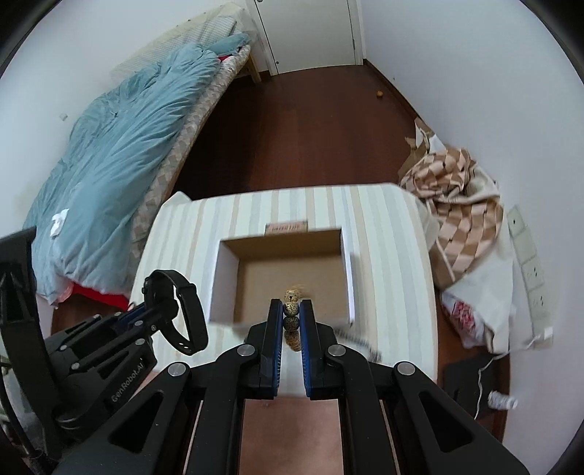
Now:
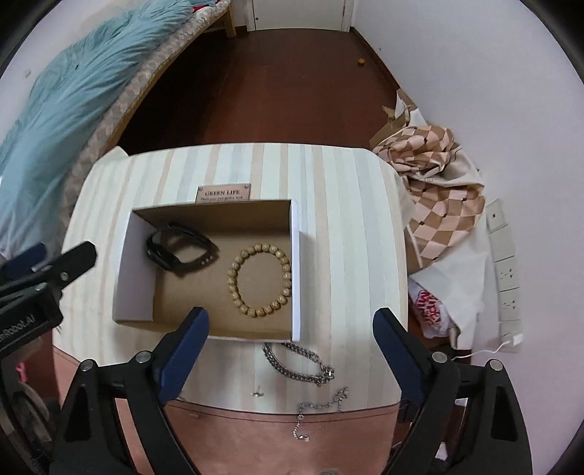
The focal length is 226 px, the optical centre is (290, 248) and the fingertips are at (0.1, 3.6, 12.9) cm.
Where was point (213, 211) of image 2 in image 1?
[279, 241]
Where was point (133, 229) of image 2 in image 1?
[221, 254]
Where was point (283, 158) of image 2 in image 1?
[329, 196]
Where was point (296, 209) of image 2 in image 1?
[345, 236]
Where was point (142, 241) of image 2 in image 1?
[227, 264]
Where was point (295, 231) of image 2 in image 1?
[346, 251]
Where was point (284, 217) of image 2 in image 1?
[336, 243]
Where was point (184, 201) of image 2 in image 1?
[256, 234]
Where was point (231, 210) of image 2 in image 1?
[293, 240]
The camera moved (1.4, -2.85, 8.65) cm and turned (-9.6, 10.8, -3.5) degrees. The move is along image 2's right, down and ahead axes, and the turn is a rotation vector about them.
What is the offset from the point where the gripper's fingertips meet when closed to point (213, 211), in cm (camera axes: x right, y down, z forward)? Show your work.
Match in image 1: (279, 241)
Lens distortion: too large to triangulate
Depth by eye ~ 21.0 cm
Right of the camera ~ -7.5 cm
Down from the camera ~ -3.6 cm
From the fingertips = (right, down, depth) - fingertips = (-7.5, -3.6, 21.0) - (0.1, 3.6, 12.9) = (-7.6, -7.2, 8.1) cm
Would closing now pinch that exact spot? no
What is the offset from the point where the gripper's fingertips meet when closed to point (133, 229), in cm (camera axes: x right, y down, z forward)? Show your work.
Match in image 1: (221, 254)
Lens distortion: too large to triangulate
Depth by eye ~ 19.7 cm
Right of the camera ~ -16.7 cm
Down from the camera ~ -2.0 cm
From the fingertips = (right, down, depth) - fingertips = (-16.7, -2.0, 19.7) - (0.1, 3.6, 12.9) = (-16.8, -5.6, 6.8) cm
Would closing now pinch that exact spot? no
